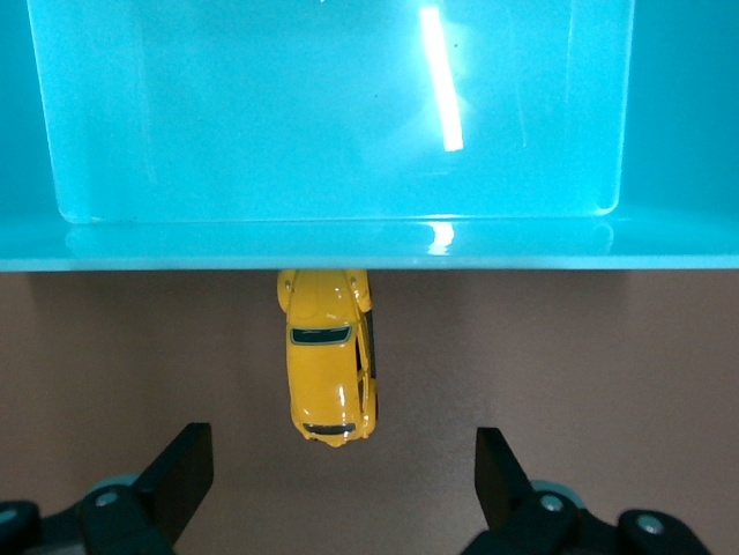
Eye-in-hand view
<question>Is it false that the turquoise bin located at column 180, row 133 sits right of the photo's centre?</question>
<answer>Yes</answer>
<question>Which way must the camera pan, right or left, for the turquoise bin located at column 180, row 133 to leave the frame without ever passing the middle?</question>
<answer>Right</answer>
